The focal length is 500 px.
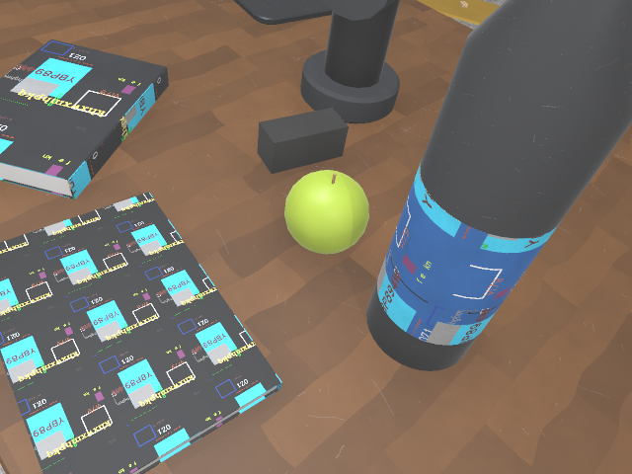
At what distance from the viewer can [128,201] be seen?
0.443 m

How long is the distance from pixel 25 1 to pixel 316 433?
2.271ft

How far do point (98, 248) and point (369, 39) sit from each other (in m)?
0.348

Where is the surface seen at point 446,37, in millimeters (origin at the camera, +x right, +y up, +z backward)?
(205, 313, -778)

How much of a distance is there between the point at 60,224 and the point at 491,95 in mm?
354

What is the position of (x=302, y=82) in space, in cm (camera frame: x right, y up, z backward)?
(-1.6, 18.6, -59.8)

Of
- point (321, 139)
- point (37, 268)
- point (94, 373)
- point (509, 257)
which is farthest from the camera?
point (321, 139)

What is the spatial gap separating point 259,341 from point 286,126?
0.225 m

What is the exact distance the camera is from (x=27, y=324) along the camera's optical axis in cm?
35.3

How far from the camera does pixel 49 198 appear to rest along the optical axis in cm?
44.9

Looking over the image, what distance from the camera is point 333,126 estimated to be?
0.510 m

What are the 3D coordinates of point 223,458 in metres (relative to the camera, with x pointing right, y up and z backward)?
(-0.060, -0.143, -0.322)

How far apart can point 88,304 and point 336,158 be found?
0.954 ft

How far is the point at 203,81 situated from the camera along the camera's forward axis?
607mm

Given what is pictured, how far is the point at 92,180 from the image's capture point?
0.472 metres

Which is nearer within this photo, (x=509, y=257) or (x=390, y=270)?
(x=509, y=257)

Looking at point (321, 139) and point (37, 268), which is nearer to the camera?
point (37, 268)

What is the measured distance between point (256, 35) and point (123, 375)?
1.731 feet

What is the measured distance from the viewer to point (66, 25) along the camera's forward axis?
2.140 ft

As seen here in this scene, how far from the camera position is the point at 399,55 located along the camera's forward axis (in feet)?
2.352

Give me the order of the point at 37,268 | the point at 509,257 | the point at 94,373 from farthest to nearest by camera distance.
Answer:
the point at 37,268
the point at 94,373
the point at 509,257

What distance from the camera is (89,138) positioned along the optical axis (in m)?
0.474
